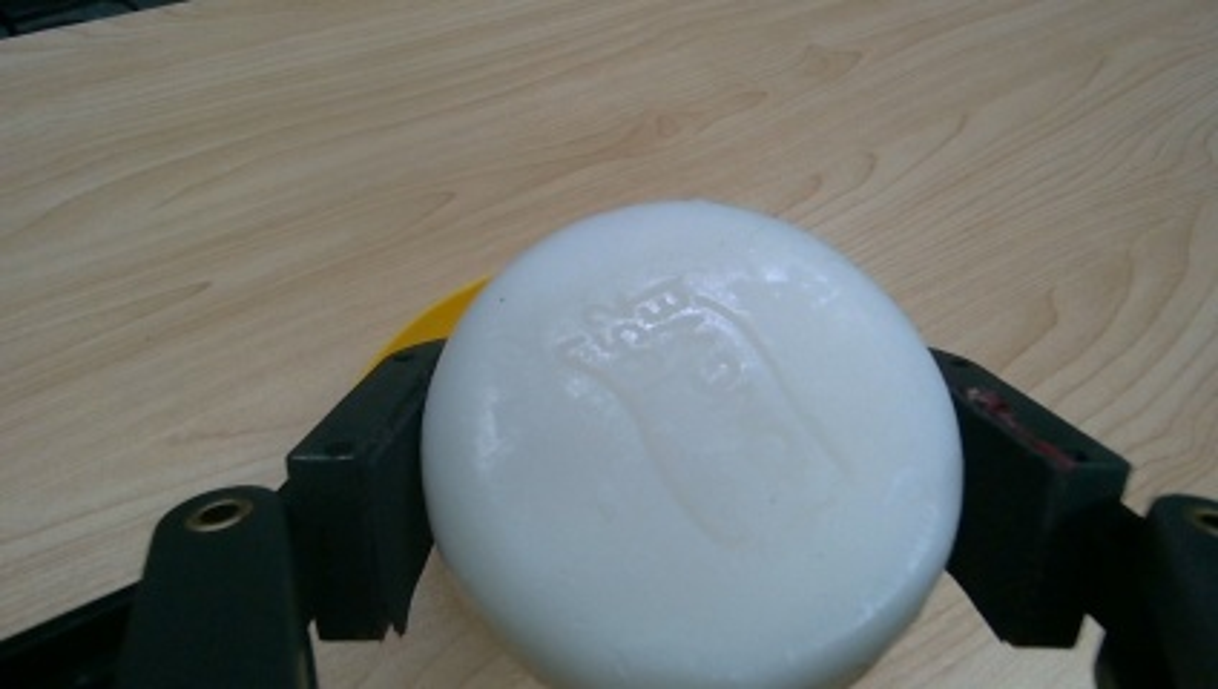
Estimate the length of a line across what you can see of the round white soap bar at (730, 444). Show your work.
Physical size ≈ 6.1 cm
Endpoints: (423, 444), (958, 444)
Size in the image = 958 − 423 = 535 px
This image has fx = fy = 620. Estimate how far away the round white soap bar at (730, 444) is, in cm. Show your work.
Distance from the camera = focal length × physical size / size in the image = 620 × 6.1 / 535 = 7.1 cm
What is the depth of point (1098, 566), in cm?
6.6
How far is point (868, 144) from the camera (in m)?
0.298
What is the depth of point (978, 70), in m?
0.336
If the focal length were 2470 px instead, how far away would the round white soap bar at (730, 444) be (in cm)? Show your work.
Distance from the camera = focal length × physical size / size in the image = 2470 × 6.1 / 535 = 28.2 cm
